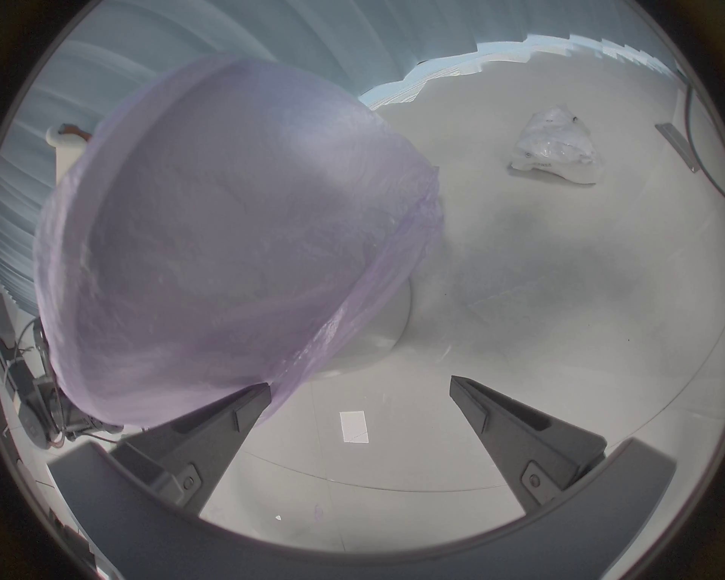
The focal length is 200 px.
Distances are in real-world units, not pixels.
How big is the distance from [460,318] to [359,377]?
5.48 inches

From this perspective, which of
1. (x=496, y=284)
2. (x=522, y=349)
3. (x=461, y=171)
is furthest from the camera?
(x=461, y=171)

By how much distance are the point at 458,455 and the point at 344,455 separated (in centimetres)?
14.6

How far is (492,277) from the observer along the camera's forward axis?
0.181 metres

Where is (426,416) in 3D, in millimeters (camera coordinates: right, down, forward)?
(68, 133, 178)

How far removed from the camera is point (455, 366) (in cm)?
17.9

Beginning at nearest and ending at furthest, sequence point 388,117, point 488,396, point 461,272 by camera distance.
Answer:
point 488,396
point 461,272
point 388,117

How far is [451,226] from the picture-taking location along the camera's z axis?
220mm

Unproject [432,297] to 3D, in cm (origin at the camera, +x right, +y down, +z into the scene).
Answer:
(7.9, 0.8, 21.2)

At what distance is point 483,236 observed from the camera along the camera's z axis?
0.643 ft

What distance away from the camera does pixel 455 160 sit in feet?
0.782

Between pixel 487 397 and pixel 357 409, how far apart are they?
7.77 inches

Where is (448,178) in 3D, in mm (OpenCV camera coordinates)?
(122, -156, 239)

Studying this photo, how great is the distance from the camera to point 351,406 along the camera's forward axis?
227 millimetres

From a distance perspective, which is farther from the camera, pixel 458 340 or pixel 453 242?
pixel 453 242

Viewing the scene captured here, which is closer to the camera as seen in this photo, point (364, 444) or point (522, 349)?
point (522, 349)

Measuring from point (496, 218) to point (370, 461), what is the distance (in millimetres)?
326

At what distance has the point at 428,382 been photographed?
188 millimetres

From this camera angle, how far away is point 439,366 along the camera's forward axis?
187mm

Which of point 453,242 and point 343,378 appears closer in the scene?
point 453,242

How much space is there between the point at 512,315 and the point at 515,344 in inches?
1.10

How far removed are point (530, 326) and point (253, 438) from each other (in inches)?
19.80

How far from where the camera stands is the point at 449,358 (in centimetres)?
18.4
